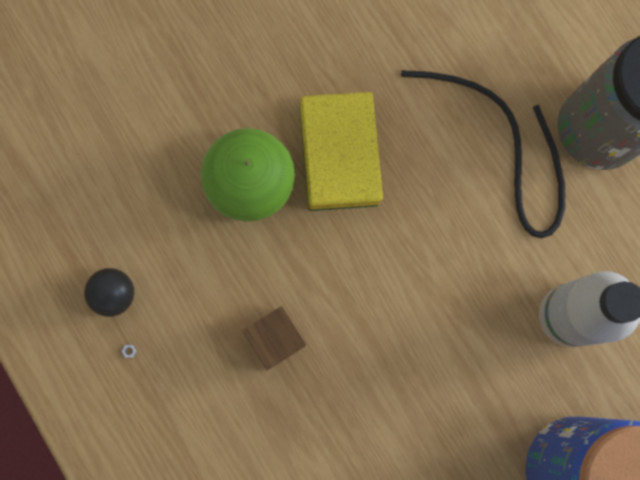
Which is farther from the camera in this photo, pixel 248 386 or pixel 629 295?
pixel 248 386

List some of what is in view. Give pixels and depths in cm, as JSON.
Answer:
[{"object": "sponge", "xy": [340, 151], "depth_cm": 74.9}, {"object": "bottle", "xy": [591, 310], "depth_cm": 66.7}]

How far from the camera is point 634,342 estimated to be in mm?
765

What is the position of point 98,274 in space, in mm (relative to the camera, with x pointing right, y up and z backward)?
(-176, -27, -713)

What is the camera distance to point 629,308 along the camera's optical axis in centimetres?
64.7

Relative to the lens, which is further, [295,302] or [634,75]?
[295,302]

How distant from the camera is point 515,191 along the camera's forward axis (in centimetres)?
77.6

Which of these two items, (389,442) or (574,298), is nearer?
(574,298)

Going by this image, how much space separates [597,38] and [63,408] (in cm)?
56.6

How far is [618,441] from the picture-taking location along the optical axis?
614 millimetres

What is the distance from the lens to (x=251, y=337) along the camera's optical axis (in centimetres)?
70.9

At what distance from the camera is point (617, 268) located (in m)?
0.78

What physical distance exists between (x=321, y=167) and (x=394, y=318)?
0.14 m

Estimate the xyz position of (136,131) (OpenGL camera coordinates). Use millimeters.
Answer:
(-158, 93, -768)

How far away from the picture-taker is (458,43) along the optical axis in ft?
2.63

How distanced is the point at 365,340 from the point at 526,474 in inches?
6.71

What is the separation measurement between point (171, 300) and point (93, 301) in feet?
0.22

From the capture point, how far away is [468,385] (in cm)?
75.0
